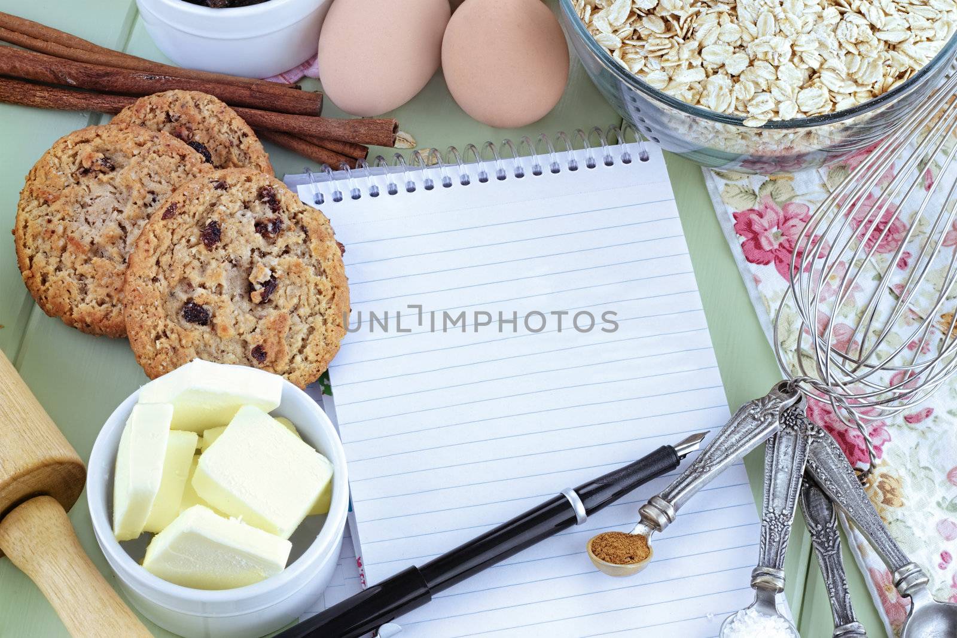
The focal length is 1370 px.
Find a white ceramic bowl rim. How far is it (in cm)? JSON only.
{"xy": [235, 593], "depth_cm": 41.3}
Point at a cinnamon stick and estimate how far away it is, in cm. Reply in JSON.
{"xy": [325, 126], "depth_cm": 51.5}
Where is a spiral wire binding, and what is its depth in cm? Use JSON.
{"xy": [481, 162], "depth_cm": 51.9}
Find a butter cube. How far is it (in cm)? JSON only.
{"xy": [213, 551], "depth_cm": 40.9}
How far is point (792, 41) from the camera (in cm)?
46.3
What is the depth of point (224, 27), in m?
0.500
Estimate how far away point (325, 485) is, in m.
0.430
